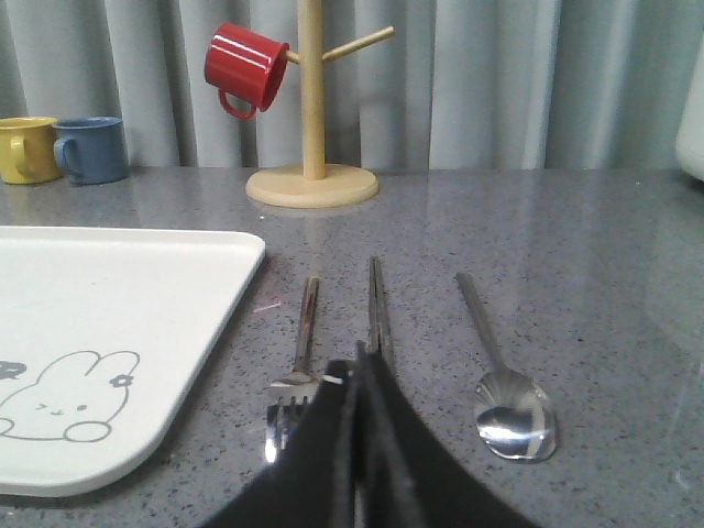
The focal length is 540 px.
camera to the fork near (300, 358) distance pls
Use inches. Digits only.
11.7
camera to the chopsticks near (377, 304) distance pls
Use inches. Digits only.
14.0
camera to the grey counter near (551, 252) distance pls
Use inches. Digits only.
17.3
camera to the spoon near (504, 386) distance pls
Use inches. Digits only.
10.8
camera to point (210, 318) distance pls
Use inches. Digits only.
13.3
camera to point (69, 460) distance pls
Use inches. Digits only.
9.0
